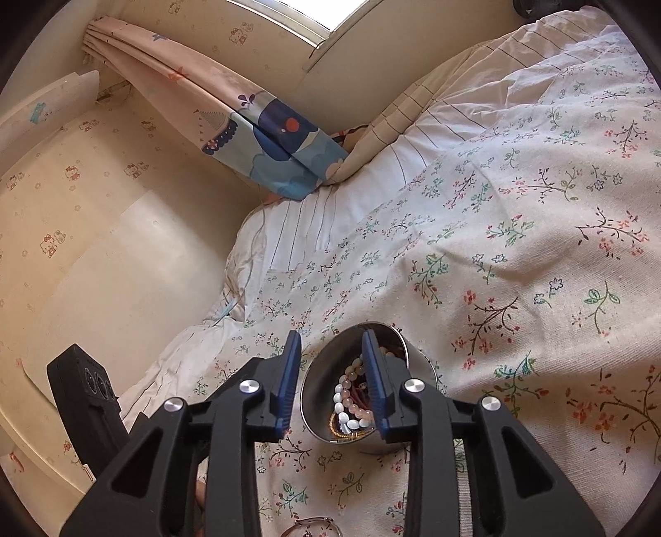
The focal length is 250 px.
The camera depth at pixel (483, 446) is 2.0 in.
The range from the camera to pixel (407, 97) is 24.2 in.
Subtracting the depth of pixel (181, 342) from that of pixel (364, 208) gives -3.3 in.
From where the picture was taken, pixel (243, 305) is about 26.5 in away.
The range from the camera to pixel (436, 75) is 20.1 in.
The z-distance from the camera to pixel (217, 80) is 27.0 in.
